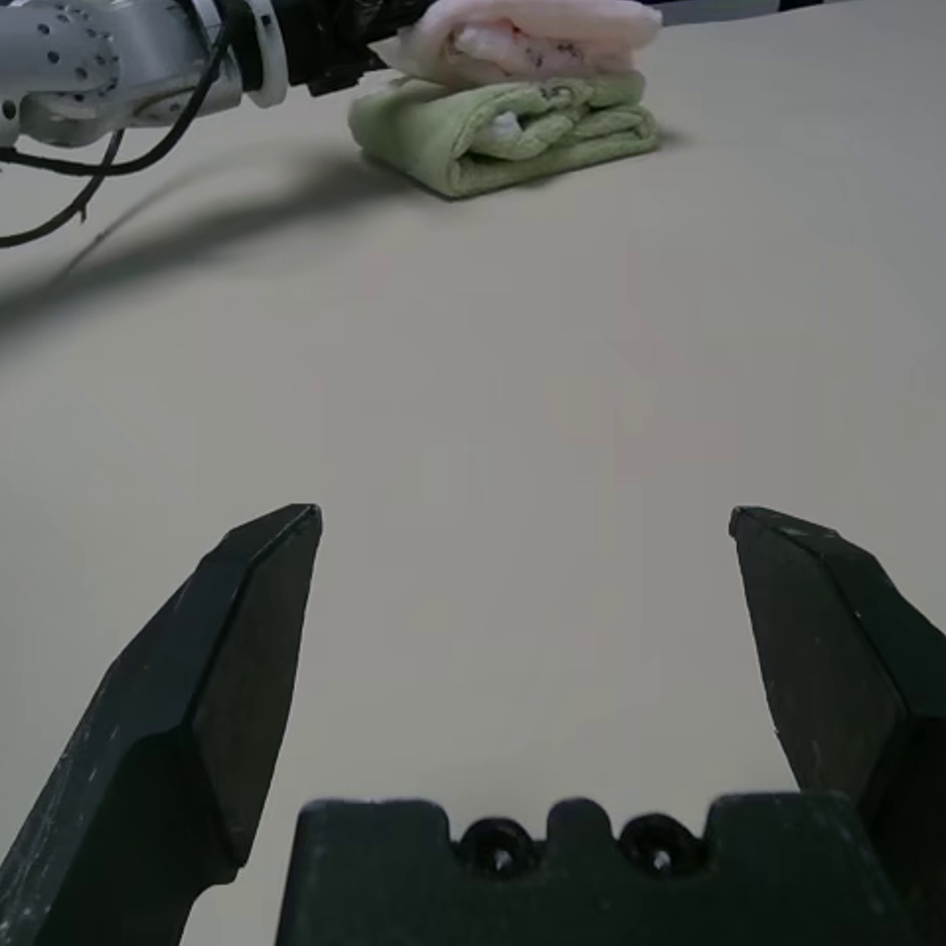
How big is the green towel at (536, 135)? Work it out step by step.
True size ~ 19.8 cm
Opposite edges: (357, 142), (658, 131)
Size in pixels = sqrt((658 - 357)**2 + (142 - 131)**2) = 301 px
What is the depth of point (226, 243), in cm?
41.7
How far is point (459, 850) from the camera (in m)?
0.06
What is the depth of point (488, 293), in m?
0.37
